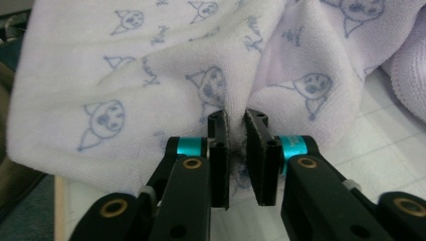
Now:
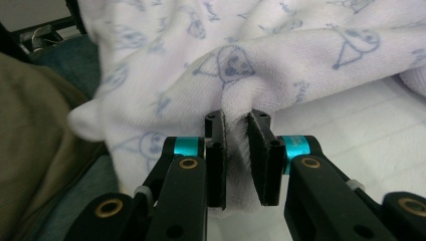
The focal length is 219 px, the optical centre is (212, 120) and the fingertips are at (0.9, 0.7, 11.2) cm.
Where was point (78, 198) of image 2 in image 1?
[25, 214]
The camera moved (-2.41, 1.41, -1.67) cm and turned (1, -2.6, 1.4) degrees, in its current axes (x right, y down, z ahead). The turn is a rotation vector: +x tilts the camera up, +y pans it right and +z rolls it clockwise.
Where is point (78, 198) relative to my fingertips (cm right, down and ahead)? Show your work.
In image 1: (25, 214)
Lens distortion: small
Corrected for the turn = (25, 214) rotated by (-1, 2.6, -1.4) degrees = (43, 219)
Disparity in x = 43 - 78 = -35 px
Pixels from centre = 43 - 212 = -169 px
Depth = (focal length · move right - pixels from centre · move ahead) / disparity = (219 · (-2.41) - (-169) · (-1.67)) / (-35) = (-527.79 - 282.23) / (-35) = -810.02 / (-35) = 23.1 cm
Right of the camera ≈ -14.3 cm
Down from the camera ≈ 8.3 cm
From the fingertips = (right, down, depth) - fingertips = (-14.3, 8.3, 23.1) - (0.9, 0.7, 11.2) = (-15.2, 7.6, 11.9) cm
Between the fingers? no
